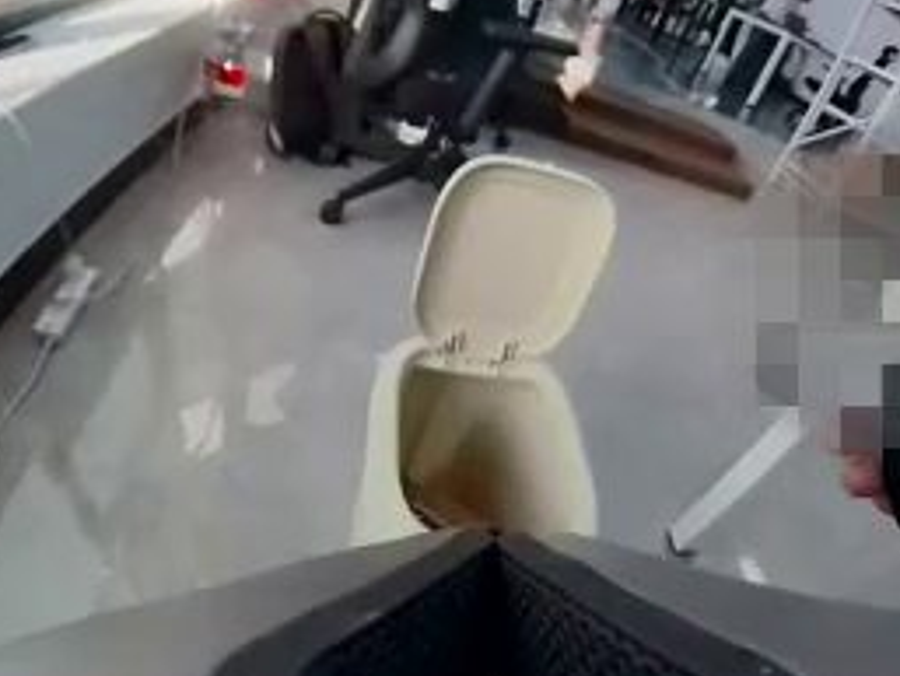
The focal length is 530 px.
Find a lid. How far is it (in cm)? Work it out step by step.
Position in the image: (523, 232)
Opposite edges: (430, 233), (589, 286)
Span in pixels = sqrt((589 - 430)^2 + (286 - 233)^2) = 168 px
Actual span: about 18.2 cm
Depth = focal length * actual span / span in pixels = 530 * 18.2 / 168 = 57.4 cm
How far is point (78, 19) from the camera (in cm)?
108.3
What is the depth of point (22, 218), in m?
0.804
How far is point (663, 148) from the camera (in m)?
2.657
